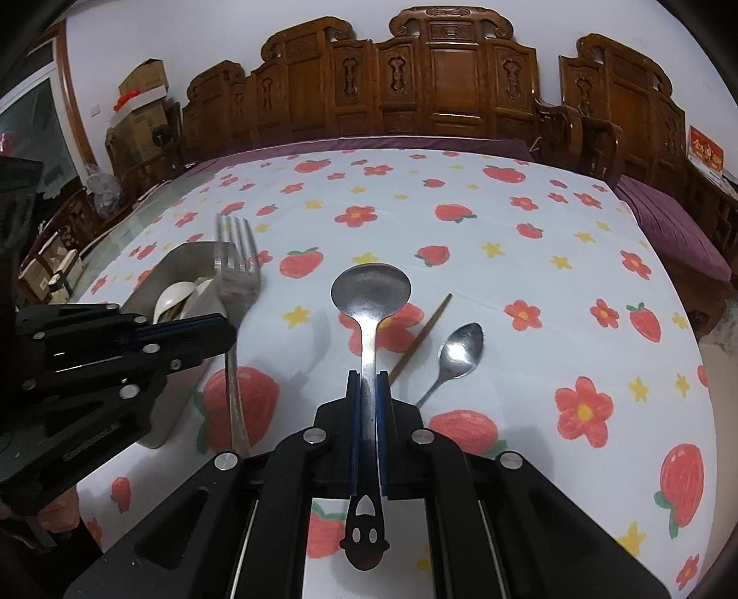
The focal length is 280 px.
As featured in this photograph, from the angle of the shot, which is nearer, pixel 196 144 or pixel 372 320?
pixel 372 320

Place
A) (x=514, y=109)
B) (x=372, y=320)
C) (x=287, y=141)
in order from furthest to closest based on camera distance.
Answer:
(x=287, y=141) > (x=514, y=109) > (x=372, y=320)

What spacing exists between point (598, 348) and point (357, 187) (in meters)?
0.395

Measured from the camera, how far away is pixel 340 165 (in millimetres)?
512

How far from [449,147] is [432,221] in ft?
2.422

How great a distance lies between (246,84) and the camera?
1097mm

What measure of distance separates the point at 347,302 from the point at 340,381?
7.9 cm

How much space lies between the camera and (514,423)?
0.527ft

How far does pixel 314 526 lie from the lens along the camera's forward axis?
133 mm

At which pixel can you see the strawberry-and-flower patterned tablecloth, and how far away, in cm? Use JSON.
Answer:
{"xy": [461, 257], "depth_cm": 27.7}

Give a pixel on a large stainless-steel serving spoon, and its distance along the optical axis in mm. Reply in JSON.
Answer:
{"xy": [370, 287], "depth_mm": 153}

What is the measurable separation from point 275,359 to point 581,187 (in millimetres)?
571

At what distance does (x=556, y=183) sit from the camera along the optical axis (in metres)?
0.391

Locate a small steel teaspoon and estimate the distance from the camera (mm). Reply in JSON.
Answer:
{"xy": [458, 349], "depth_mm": 188}

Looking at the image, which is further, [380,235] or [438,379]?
[380,235]

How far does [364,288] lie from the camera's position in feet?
0.502

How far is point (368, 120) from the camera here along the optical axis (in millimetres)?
1059

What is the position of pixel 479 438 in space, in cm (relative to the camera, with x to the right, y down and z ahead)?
(7.2, 8.2, 15.9)

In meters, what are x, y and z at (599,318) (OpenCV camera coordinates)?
(0.218, 0.007, 0.201)

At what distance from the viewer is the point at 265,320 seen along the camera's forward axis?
253 millimetres

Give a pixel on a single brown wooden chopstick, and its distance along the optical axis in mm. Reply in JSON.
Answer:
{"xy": [422, 336], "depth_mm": 219}
